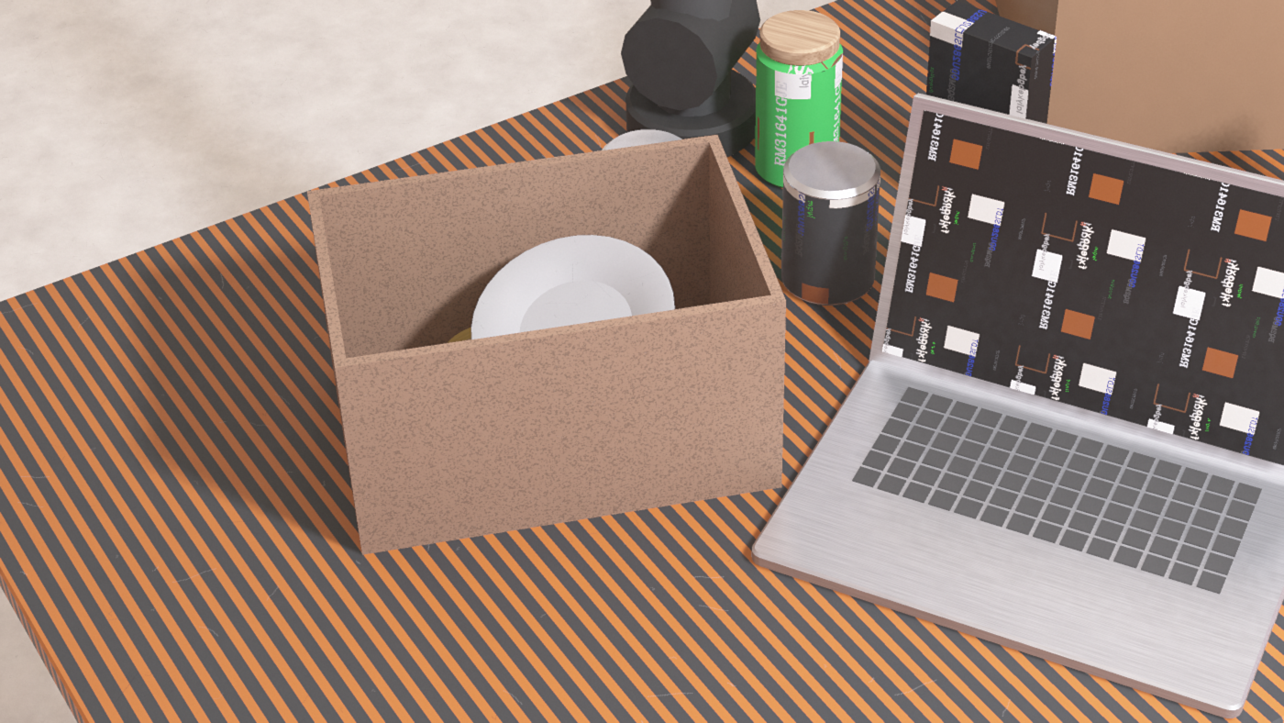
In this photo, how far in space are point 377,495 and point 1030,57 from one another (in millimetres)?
597

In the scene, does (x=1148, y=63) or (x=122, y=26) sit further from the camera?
(x=122, y=26)

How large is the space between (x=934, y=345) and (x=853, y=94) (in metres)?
0.394

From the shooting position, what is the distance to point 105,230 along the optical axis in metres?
2.892

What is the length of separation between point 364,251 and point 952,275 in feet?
1.405

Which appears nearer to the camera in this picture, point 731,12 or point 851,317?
point 851,317

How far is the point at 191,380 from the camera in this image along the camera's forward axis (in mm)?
1700

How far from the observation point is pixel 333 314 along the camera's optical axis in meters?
1.485

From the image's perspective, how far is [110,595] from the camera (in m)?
1.528

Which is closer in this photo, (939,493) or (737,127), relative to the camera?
(939,493)

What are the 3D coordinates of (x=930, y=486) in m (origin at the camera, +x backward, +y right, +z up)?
(-1.574, 0.203, -0.088)

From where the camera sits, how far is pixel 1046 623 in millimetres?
1471

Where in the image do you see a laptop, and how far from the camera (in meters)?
[1065,409], 1.627 meters

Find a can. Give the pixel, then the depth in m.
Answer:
(830, 222), 1.694 m

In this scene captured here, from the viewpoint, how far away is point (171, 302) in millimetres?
1774

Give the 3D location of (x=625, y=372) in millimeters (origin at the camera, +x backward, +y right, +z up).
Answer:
(-1496, -11, -8)

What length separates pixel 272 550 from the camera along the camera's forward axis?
5.111 ft

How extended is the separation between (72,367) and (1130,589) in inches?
31.79

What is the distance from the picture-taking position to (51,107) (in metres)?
3.115
